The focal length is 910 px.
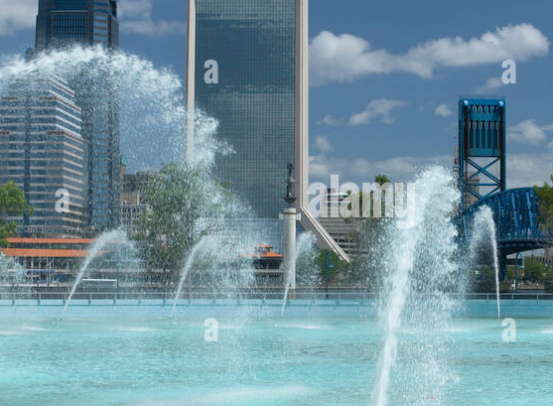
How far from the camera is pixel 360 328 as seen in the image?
35.5 meters

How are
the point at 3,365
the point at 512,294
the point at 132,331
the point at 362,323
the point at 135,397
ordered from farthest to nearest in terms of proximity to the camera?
the point at 512,294 > the point at 362,323 > the point at 132,331 > the point at 3,365 > the point at 135,397

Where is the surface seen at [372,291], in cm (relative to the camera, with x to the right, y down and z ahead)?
(586, 538, 5452)

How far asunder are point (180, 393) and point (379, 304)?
108 feet

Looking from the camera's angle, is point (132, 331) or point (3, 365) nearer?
point (3, 365)

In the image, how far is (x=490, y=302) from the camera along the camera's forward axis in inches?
1920

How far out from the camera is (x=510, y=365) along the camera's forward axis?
20.4m

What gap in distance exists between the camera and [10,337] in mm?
29219

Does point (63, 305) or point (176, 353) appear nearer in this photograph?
point (176, 353)

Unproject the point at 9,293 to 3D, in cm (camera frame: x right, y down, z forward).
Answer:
(-1433, 494, 5032)

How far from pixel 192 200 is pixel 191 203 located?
0.92ft

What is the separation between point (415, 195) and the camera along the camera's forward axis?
29656 mm

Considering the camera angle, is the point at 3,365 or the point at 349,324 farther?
the point at 349,324

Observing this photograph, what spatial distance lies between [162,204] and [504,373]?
60946mm

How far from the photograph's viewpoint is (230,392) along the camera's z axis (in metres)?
15.8

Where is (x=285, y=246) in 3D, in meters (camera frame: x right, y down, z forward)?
(0.73, 3.35, 68.84)

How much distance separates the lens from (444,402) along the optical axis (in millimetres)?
14390

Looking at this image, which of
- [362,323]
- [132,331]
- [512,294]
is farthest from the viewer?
[512,294]

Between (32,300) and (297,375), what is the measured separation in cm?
3117

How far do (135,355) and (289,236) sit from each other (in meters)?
33.7

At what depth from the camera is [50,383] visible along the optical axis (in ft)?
55.4

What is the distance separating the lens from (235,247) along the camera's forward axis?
80.3m

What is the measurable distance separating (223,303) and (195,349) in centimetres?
2280
